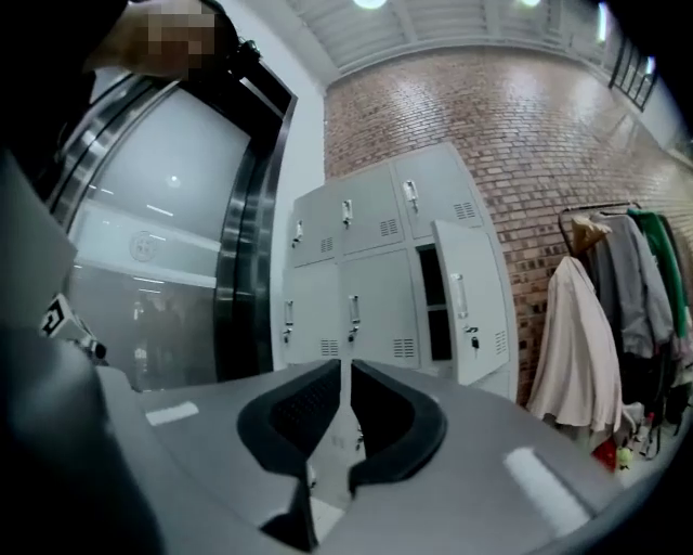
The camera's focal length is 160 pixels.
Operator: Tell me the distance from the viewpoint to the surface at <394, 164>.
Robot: 0.670m
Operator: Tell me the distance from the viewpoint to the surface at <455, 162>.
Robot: 0.542m
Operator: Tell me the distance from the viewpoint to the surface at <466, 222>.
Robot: 0.495m
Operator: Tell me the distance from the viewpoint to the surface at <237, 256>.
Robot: 0.785m
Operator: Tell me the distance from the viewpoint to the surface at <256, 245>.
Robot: 0.718m
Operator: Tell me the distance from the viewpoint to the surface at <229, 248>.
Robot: 0.763m
